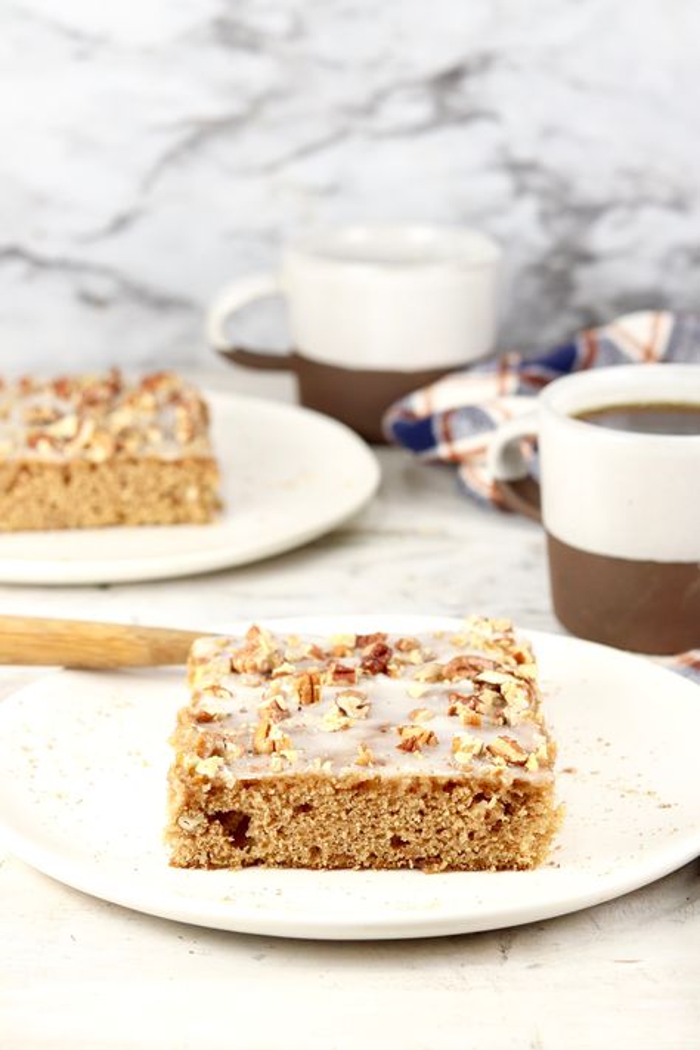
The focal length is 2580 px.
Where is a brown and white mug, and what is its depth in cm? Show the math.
Location: (372, 313)
Endpoints: (216, 349), (493, 287)
Apparent size = √((493 - 216)² + (349 - 287)²) = 284 px
Real size ≈ 11.0 cm
Distance from the camera = focal length × real size / apparent size = 2580 × 11.0 / 284 = 99.9 cm
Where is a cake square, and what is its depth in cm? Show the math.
Location: (362, 753)
Endpoints: (176, 756), (554, 747)
Apparent size = √((554 - 176)² + (756 - 747)²) = 378 px
Real size ≈ 10.0 cm
Distance from the camera = focal length × real size / apparent size = 2580 × 10.0 / 378 = 68.3 cm
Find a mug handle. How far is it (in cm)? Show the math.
Location: (516, 465)
Endpoints: (510, 420), (525, 516)
Apparent size = √((525 - 510)² + (516 - 420)²) = 97 px
Real size ≈ 3.3 cm
Distance from the camera = focal length × real size / apparent size = 2580 × 3.3 / 97 = 87.8 cm
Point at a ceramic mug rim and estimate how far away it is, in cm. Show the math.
Location: (409, 234)
Endpoints: (285, 247), (501, 250)
Apparent size = √((501 - 285)² + (250 - 247)²) = 216 px
Real size ≈ 8.6 cm
Distance from the camera = focal length × real size / apparent size = 2580 × 8.6 / 216 = 102.7 cm
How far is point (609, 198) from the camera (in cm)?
109.3
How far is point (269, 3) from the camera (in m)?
1.062
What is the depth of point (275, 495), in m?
0.926
